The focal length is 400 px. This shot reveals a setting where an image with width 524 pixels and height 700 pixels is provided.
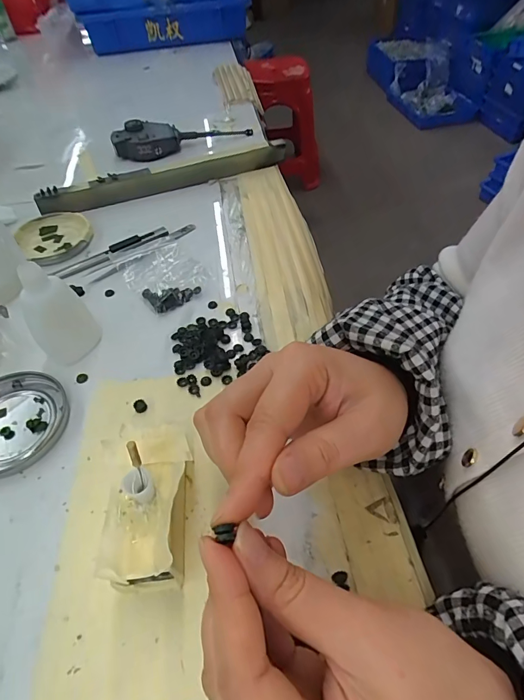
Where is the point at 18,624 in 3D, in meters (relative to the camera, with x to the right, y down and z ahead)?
(-0.126, 0.142, 0.205)

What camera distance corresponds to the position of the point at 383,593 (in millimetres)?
209

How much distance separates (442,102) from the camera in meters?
2.374

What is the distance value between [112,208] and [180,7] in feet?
2.208

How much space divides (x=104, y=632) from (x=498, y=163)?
2.021 meters

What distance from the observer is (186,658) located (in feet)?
0.634

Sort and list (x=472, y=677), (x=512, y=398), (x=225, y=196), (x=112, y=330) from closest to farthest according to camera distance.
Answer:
(x=472, y=677)
(x=512, y=398)
(x=112, y=330)
(x=225, y=196)

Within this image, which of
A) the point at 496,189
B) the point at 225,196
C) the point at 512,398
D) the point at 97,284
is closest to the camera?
the point at 512,398

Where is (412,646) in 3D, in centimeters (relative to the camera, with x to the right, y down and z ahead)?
(5.0, 9.9, 13.2)

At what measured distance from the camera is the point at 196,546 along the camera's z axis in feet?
0.733

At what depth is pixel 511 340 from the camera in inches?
8.22

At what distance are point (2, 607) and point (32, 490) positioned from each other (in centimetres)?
6.2

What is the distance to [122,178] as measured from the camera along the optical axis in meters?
0.452

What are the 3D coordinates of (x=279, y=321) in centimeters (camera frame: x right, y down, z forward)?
(1.4, -2.4, 32.8)

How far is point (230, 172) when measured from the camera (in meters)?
0.488

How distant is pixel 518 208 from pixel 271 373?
0.582 ft

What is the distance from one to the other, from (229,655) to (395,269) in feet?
6.833

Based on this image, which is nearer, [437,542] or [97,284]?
[437,542]

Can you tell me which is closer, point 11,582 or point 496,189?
point 11,582

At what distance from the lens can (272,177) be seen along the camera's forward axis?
1.611 ft

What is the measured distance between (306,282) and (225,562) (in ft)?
0.867

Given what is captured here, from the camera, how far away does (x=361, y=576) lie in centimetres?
21.3

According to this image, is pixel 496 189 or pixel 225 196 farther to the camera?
pixel 496 189
